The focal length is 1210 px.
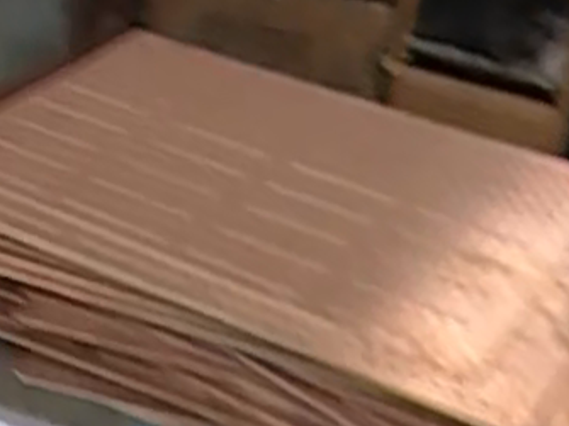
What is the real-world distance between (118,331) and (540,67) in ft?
4.938

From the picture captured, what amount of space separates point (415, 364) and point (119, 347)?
0.166 metres

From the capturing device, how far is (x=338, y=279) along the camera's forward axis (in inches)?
25.11

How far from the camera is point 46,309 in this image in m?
0.656

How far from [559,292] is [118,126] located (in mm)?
273

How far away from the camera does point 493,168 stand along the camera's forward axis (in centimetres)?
79.3

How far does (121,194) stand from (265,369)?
0.444 feet

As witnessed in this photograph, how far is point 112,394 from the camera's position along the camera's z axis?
66.6 cm

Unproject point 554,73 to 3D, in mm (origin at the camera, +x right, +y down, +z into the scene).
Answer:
(411, -213, 2035)

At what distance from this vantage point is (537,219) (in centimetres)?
70.8

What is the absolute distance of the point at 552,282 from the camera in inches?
25.94

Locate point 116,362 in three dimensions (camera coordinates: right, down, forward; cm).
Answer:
(-9.1, 8.1, 65.5)

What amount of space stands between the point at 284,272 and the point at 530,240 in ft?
0.463

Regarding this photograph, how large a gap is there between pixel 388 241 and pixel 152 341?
0.139 m

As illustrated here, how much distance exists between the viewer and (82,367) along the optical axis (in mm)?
665

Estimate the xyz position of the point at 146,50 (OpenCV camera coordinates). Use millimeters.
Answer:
(-94, -112, 836)

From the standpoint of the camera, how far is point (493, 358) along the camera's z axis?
593 mm

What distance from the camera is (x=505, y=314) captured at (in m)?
0.623
